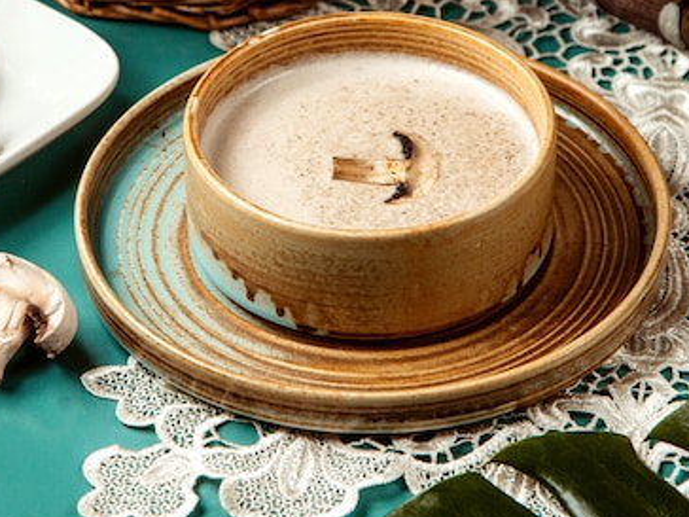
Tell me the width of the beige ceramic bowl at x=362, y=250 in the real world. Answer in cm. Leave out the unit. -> 13.3
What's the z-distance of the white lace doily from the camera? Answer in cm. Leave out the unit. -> 101.3
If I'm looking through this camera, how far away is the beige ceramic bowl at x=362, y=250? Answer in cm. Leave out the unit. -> 98.4
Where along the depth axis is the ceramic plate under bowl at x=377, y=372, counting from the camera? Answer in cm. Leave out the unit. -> 100.7
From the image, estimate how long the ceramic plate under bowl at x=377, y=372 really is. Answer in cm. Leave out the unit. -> 21.6
